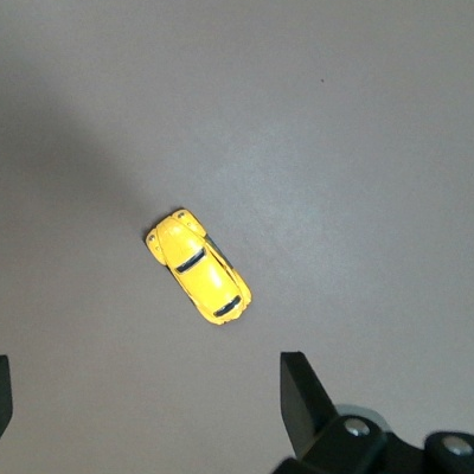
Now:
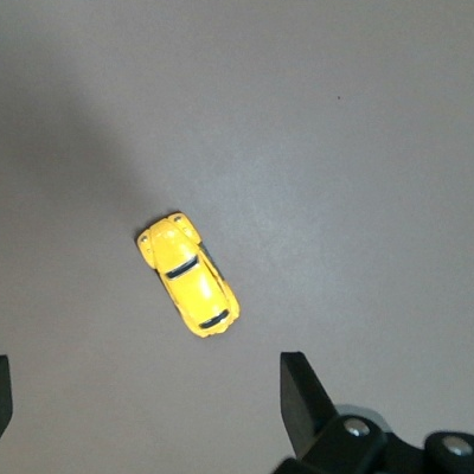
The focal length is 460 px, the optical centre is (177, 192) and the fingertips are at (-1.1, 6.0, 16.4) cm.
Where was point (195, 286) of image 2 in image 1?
[206, 277]
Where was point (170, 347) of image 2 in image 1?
[187, 337]
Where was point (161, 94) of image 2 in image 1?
[151, 97]
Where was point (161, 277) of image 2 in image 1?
[172, 272]
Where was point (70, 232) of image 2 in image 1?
[79, 238]
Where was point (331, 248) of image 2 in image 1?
[332, 225]
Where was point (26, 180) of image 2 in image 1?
[29, 191]
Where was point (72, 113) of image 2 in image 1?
[67, 123]
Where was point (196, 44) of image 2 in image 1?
[178, 46]
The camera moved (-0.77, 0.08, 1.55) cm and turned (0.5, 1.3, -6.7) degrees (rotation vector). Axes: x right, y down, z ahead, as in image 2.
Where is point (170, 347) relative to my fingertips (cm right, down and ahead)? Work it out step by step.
Same point in image 1: (187, 337)
Lens distortion: small, but there's too little parallax to triangulate reliably
Estimated depth ≈ 38.5 cm
Right of the camera = (x − centre x) × depth ÷ focal length = (170 − 177) × 38.5 ÷ 460 = -0.6 cm
Down from the camera = (y − centre y) × depth ÷ focal length = (347 − 192) × 38.5 ÷ 460 = 13.0 cm
Offset = (right, down, depth) − fingertips = (-0.6, 13.0, 38.5) − (-1.1, 6.0, 16.4) = (0.5, 7.0, 22.1) cm
If I closed now, would that point be between the fingertips? no
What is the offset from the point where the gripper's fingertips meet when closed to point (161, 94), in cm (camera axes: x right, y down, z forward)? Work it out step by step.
Same point in image 1: (151, 97)
Lens distortion: small
Corrected for the turn = (151, 97) rotated by (-0.5, -1.3, 6.7) degrees = (152, 98)
Parallax in x = 152 − 161 = -9 px, too small to triangulate
Estimated depth ≈ 36.5 cm
Right of the camera = (x − centre x) × depth ÷ focal length = (161 − 177) × 36.5 ÷ 460 = -1.3 cm
Down from the camera = (y − centre y) × depth ÷ focal length = (94 − 192) × 36.5 ÷ 460 = -7.8 cm
Offset = (right, down, depth) − fingertips = (-1.3, -7.8, 36.5) − (-1.1, 6.0, 16.4) = (-0.2, -13.8, 20.1) cm
If I closed now, would that point be between the fingertips? no
